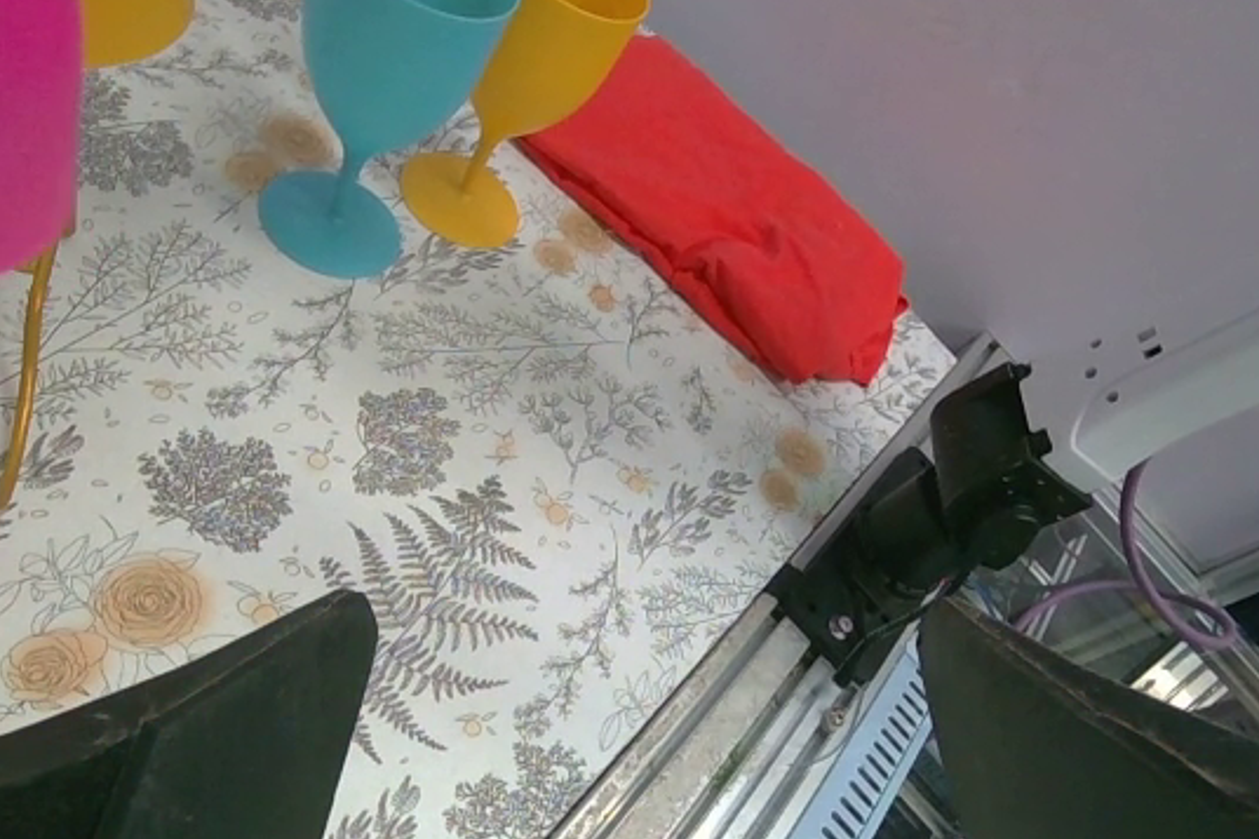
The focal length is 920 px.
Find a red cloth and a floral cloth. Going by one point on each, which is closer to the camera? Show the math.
Red cloth: pixel (743, 231), depth: about 64.9 cm
Floral cloth: pixel (503, 443), depth: about 48.6 cm
Compare the depths: 48.6 < 64.9
Answer: floral cloth
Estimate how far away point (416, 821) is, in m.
0.373
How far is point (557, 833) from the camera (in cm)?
40.1
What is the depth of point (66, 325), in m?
0.397
